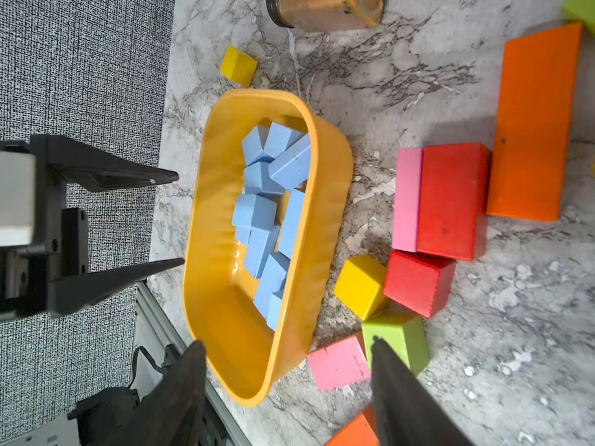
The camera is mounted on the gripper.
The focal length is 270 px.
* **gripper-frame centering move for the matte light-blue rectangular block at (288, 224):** left 0.002 metres, then down 0.042 metres
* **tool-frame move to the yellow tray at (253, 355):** left 0.037 metres, then down 0.166 metres, then forward 0.122 metres
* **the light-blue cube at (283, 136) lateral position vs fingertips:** left 0.007 metres
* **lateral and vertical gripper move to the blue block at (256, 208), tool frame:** left 0.035 metres, then down 0.042 metres
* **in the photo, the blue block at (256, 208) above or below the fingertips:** above
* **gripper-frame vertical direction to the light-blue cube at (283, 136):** up
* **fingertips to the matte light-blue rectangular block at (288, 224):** 0.162 metres
